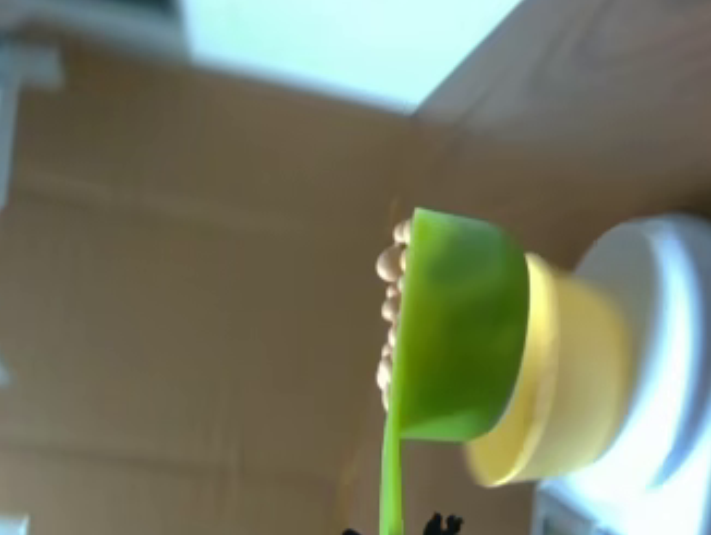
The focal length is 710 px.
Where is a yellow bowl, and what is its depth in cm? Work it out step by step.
Position in the image: (555, 429)
Endpoints: (530, 479), (591, 289)
Size in the image = sqrt((591 - 530)^2 + (479 - 289)^2) = 200 px
Actual size ≈ 9.5 cm
Depth = focal length * actual size / size in the image = 710 * 9.5 / 200 = 33.7 cm
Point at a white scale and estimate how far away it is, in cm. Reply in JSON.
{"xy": [633, 516], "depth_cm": 33.9}
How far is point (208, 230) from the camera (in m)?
1.08
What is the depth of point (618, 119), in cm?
46.3
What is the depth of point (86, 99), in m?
1.04
